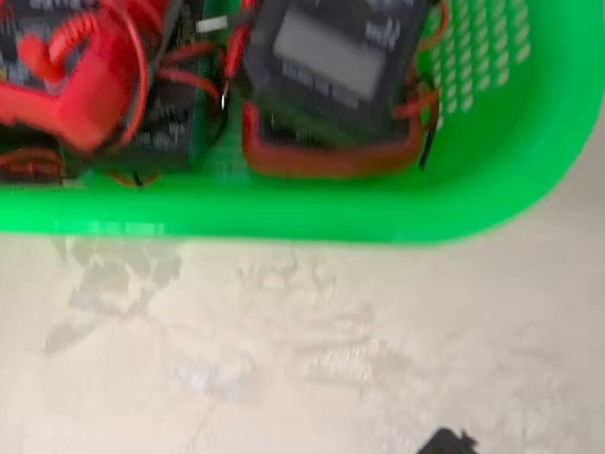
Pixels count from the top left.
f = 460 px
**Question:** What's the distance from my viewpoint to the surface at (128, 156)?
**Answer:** 8.9 inches

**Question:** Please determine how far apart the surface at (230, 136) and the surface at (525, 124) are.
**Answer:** 5.7 inches

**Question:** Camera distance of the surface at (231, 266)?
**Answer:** 10.2 inches

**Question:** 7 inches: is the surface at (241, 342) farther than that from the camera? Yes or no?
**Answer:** Yes

